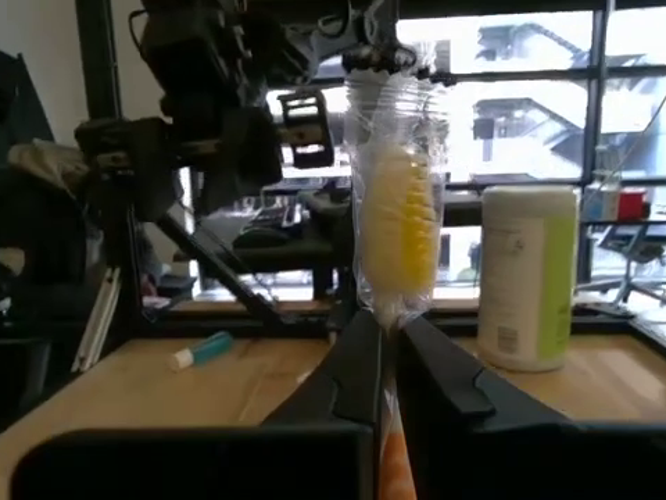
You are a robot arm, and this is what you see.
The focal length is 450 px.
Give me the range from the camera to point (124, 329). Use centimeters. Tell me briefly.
The distance from the camera to point (124, 329) is 67.1 centimeters.
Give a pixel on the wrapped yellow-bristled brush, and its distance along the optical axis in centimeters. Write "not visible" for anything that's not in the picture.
(393, 209), 10.9 centimeters
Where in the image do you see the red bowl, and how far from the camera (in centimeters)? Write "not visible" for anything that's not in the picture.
not visible
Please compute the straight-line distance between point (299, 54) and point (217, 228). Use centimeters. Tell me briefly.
Measured in 3D, the distance from point (299, 54) to point (217, 228) is 81.2 centimeters.
